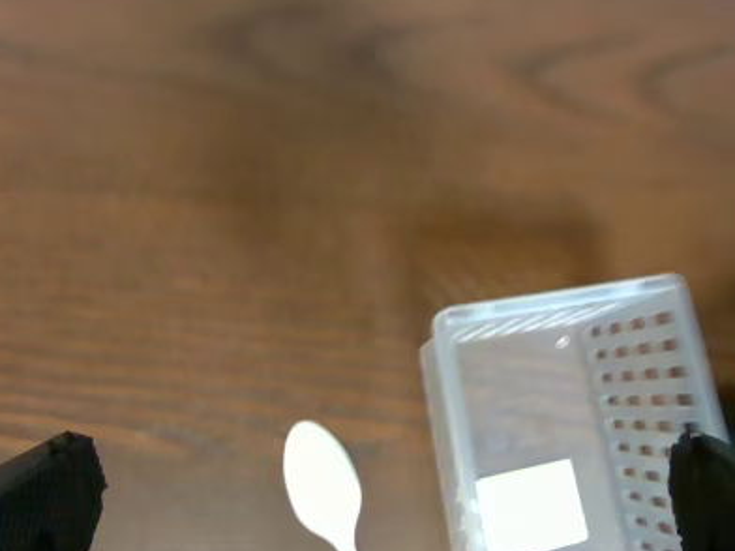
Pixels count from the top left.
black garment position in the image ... not visible
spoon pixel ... (323, 484)
